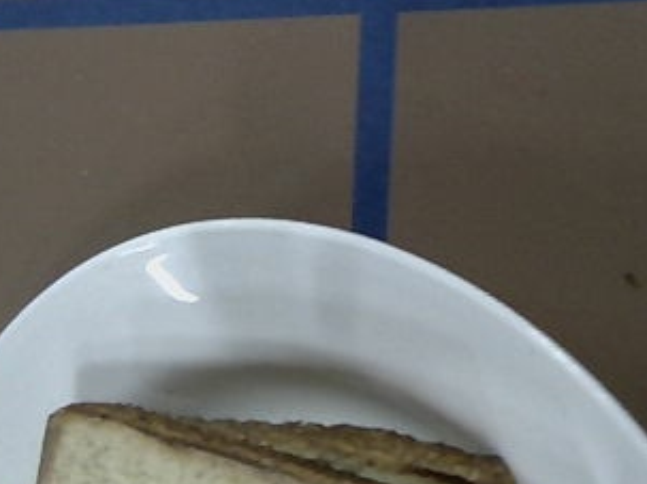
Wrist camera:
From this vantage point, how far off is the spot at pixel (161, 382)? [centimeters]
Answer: 25.3 cm
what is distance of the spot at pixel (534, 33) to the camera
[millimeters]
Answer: 221 mm
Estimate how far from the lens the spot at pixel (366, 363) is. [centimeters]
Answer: 22.0 cm
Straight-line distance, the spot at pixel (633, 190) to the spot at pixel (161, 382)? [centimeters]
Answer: 12.5 cm
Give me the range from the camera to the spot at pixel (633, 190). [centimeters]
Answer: 21.1 cm
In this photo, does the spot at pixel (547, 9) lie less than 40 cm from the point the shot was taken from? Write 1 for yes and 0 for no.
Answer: 1
